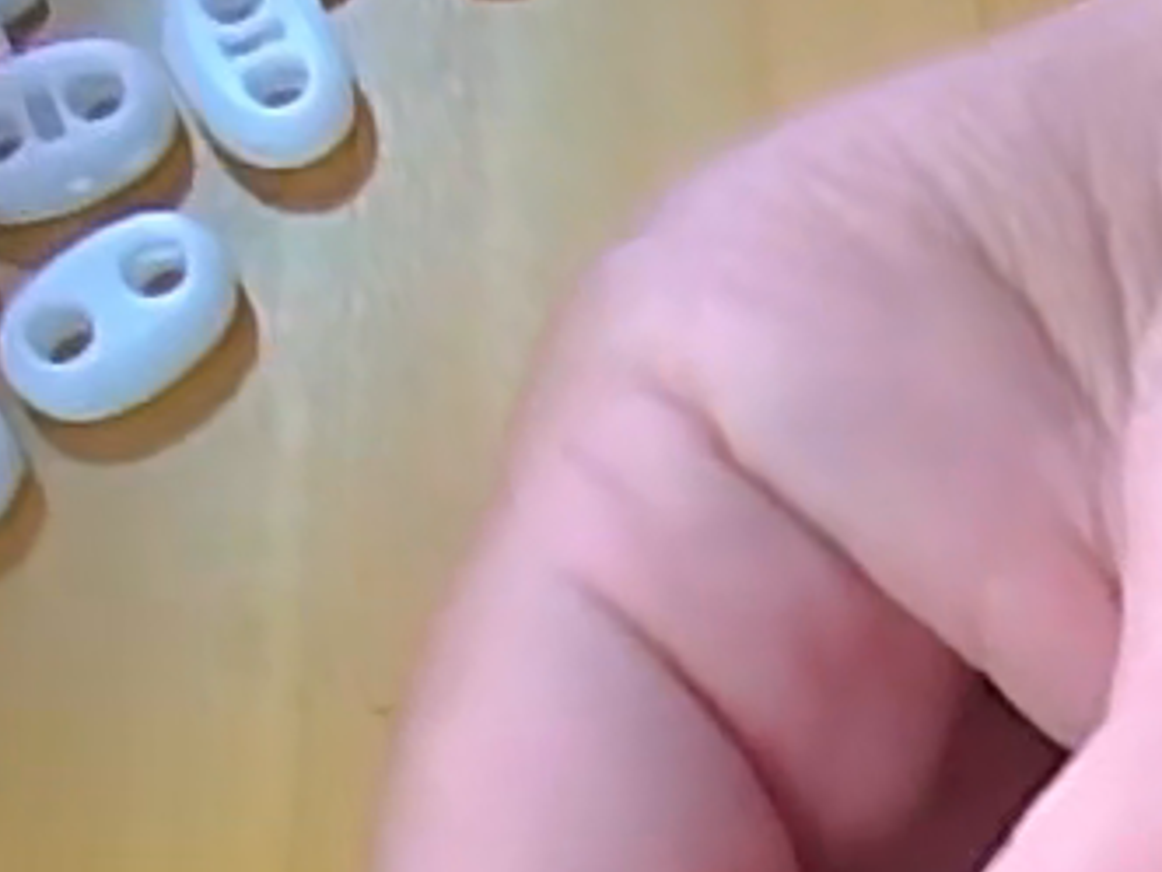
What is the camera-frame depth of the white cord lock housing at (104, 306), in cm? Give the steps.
Edge pixels: (11, 391), (225, 249)
Real size parallel to the image plane ≈ 2.3 cm
Apparent size = √((225 - 11)² + (391 - 249)²) = 257 px
Focal length ≈ 2220 px
Depth = focal length × real size / apparent size = 2220 × 2.3 / 257 = 19.9 cm
